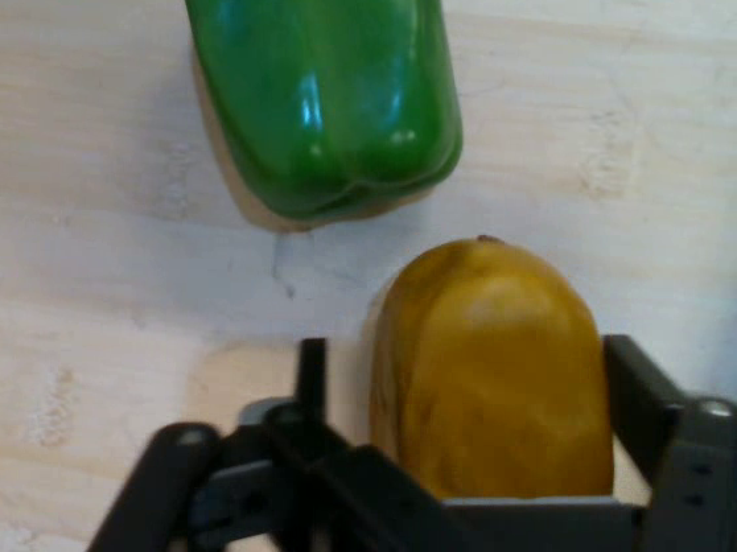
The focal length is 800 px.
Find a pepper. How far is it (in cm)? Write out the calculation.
Pixel: (321, 57)
Edge pixels: (203, 76), (447, 44)
Apparent size = √((447 − 203)² + (76 − 44)²) = 246 px
Actual size ≈ 5.5 cm
Distance = focal length × actual size ÷ apparent size = 800 × 5.5 ÷ 246 = 17.9 cm
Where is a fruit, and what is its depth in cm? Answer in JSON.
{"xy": [493, 374], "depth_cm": 16.5}
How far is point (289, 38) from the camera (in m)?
0.173
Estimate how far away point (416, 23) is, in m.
0.173
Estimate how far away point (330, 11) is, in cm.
17.2
